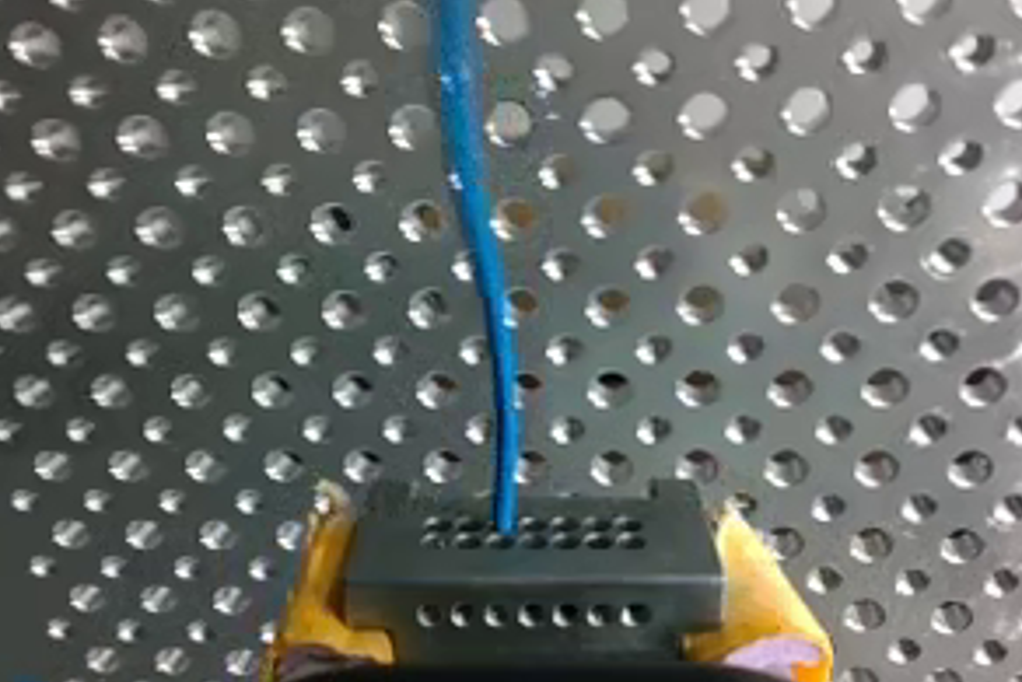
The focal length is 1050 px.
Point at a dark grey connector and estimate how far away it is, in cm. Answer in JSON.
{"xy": [540, 589], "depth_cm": 11.3}
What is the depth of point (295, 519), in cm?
26.5
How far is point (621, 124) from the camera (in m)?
0.21
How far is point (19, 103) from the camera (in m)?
0.23
